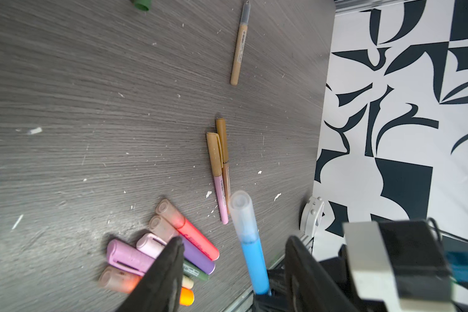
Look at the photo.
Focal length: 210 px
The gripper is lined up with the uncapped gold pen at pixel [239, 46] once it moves 0.014m to the right and 0.056m up.
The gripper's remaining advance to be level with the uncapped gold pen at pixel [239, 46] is 0.250m.
